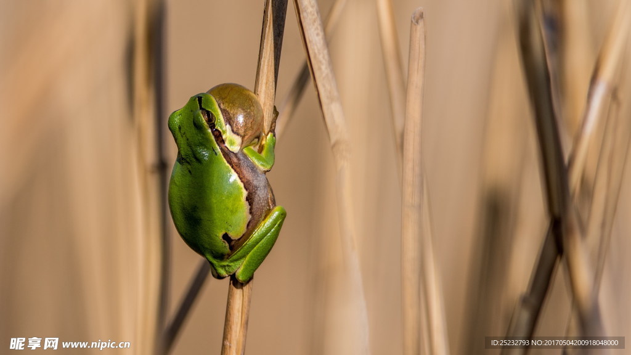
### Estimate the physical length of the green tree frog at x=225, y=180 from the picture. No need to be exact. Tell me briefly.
That's around 4 centimeters.

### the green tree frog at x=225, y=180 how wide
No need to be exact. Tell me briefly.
It measures about 2 centimeters.

